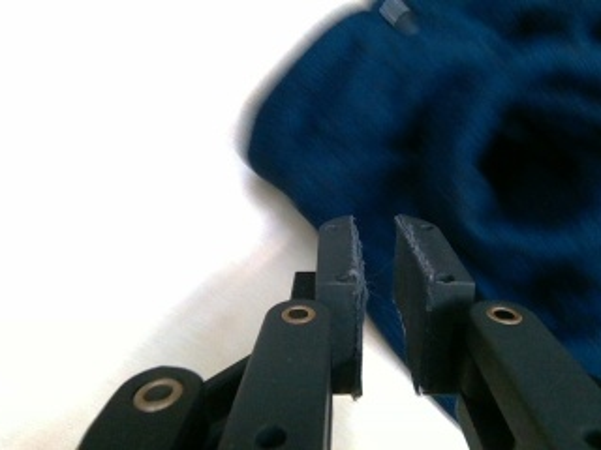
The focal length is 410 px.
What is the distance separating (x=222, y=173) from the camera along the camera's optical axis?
15.4cm

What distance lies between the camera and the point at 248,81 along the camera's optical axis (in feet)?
0.542

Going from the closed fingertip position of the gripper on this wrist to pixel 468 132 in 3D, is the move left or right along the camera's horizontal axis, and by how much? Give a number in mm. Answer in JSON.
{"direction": "right", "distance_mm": 32}

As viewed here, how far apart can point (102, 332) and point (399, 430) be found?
10.3 cm

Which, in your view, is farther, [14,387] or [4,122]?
[4,122]

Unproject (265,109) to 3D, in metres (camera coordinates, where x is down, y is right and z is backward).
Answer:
(-0.037, -0.011, -0.132)

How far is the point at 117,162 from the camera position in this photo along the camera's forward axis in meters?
0.154

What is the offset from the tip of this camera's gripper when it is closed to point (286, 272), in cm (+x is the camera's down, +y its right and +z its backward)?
(0.9, -2.5, -3.3)

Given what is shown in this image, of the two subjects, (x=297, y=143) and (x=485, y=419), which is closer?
(x=485, y=419)

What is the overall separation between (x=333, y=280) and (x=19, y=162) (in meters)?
0.133

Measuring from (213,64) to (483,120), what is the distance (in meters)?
0.106

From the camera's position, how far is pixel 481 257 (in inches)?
4.64

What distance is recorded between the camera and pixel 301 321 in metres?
0.071

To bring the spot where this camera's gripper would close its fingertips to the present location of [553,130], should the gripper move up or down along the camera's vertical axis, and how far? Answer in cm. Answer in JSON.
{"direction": "up", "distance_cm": 4.2}

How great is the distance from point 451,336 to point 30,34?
187mm

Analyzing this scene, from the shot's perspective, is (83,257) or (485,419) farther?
(83,257)

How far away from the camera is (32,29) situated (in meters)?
0.168

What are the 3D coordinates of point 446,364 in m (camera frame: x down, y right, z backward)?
(0.027, 0.028, -0.075)

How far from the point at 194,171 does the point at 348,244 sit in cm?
8.5

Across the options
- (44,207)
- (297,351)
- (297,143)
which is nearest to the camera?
(297,351)

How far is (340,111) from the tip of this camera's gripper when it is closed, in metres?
0.050

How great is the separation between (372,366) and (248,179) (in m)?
0.080

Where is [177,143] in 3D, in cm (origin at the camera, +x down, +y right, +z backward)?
(-3.0, -4.5, -15.7)

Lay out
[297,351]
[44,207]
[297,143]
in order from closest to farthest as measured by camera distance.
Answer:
[297,351] < [297,143] < [44,207]

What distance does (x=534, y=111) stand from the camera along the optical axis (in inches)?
5.50

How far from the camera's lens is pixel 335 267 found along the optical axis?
8.1 cm

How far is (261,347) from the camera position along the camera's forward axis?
0.065 m
